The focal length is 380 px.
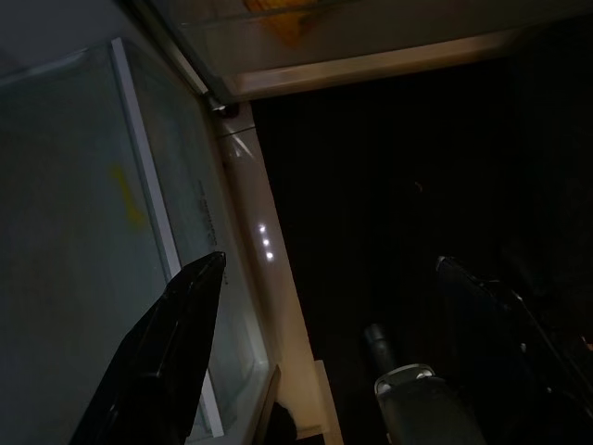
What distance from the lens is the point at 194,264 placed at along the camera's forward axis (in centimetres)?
9.9

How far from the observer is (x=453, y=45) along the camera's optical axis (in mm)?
650

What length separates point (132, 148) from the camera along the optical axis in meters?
0.445

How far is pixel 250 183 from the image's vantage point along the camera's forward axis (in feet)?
2.454

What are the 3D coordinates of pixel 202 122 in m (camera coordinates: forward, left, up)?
(0.681, 0.175, 0.177)

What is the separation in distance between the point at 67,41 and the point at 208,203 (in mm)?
281

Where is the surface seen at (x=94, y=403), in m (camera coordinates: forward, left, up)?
(0.064, 0.035, -0.031)

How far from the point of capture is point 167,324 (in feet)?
0.249

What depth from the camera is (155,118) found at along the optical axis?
47.4 centimetres

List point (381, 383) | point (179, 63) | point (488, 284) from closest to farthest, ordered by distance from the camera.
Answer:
1. point (488, 284)
2. point (381, 383)
3. point (179, 63)

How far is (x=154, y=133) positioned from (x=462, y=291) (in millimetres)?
440

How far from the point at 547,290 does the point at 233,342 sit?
1.838 ft

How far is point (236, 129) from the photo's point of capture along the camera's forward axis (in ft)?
2.486

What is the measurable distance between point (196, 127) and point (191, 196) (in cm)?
16.4

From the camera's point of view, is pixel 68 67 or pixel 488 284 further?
pixel 68 67

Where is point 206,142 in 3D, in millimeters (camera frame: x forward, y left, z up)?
(674, 167, 141)

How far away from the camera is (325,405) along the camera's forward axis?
0.701m

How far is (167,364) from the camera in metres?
0.068

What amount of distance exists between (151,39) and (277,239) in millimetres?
397

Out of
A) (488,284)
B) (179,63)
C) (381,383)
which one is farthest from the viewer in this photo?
(179,63)

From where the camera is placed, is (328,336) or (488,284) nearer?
(488,284)

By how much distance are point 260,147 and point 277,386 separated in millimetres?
444

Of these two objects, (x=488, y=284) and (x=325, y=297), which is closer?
(x=488, y=284)
